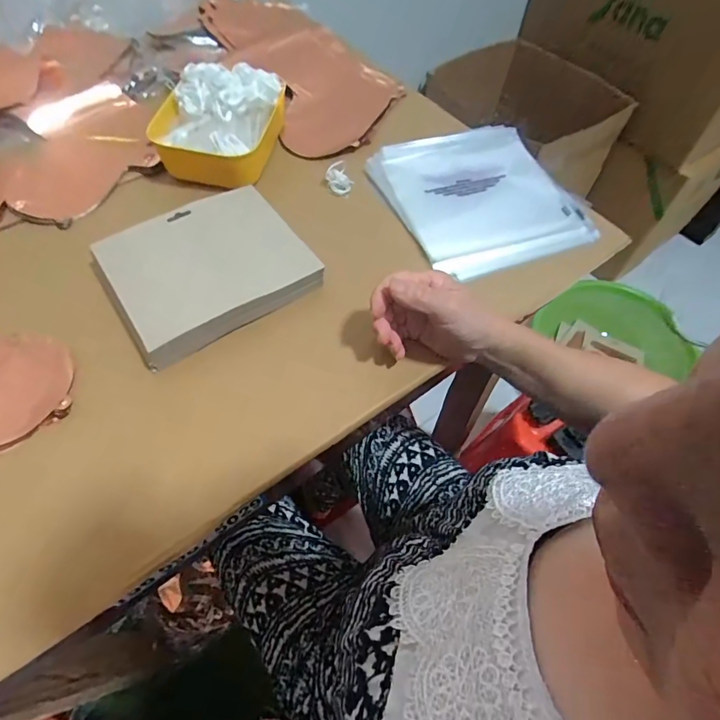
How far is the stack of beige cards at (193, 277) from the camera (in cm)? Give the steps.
Opposite edges: (118, 312), (287, 223)
Physical size: about 20.4 cm
Apparent size = sqrt((287 - 118)^2 + (312 - 223)^2) = 191 px
Focal length: about 430 px
Depth = focal length * physical size / apparent size = 430 * 20.4 / 191 = 45.9 cm
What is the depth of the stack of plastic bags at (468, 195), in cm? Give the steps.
Opposite edges: (366, 163), (598, 234)
Physical size: about 31.0 cm
Apparent size = sqrt((598 - 366)^2 + (234 - 163)^2) = 243 px
Depth = focal length * physical size / apparent size = 430 * 31.0 / 243 = 54.9 cm
